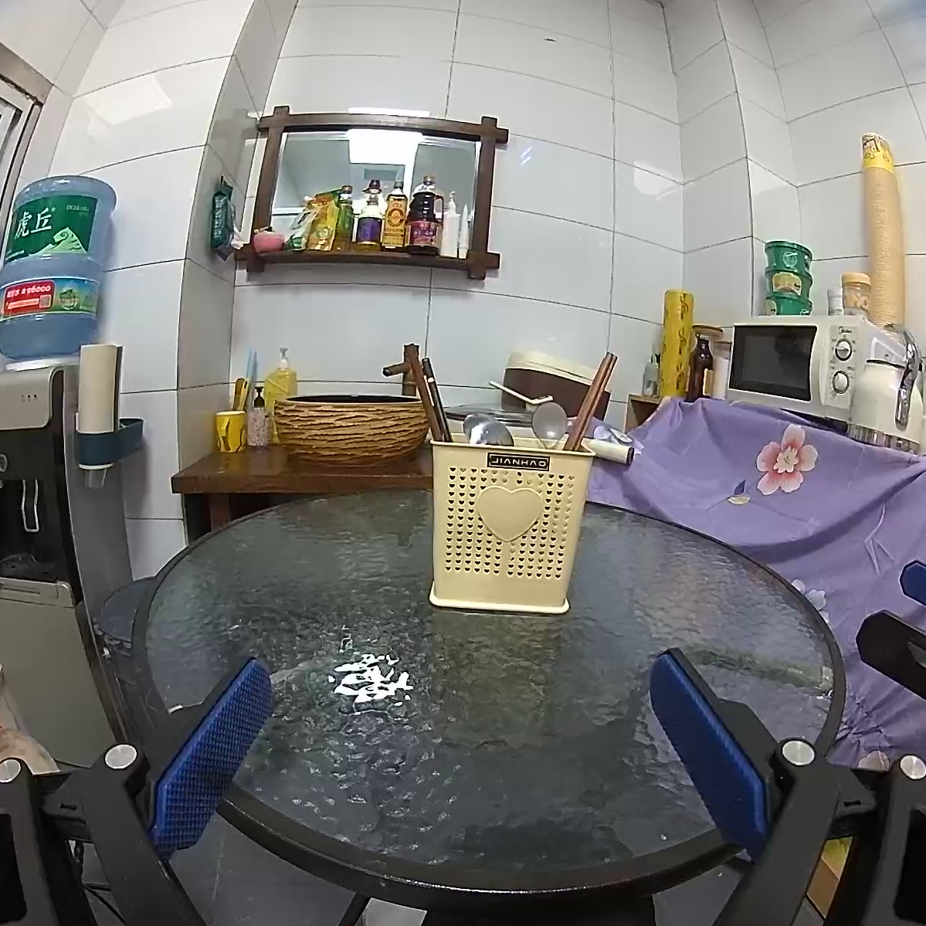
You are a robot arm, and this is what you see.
Thinking about the purple flowered cloth at (x=811, y=495), would the cream perforated utensil holder at (x=506, y=526) need to go farther away from the camera or closer to the camera to end up in the same spot?
=> farther
which way does the microwave at (x=799, y=360) need to move to get to the woven basin at (x=351, y=425)? left or right?
=> left
To reach the microwave at (x=799, y=360), does the cream perforated utensil holder at (x=506, y=526) need to go left or right, judging by the image?
=> right
Is the cream perforated utensil holder at (x=506, y=526) too wide for a 100 mm grip?
=> Yep.
Which side is the purple flowered cloth at (x=811, y=495) on compared to the woven basin at (x=351, y=425) in the image, right or left?
=> right
Assuming the microwave at (x=799, y=360) stays put, should the cream perforated utensil holder at (x=506, y=526) be carried down or up in the picture to reach it?
=> up
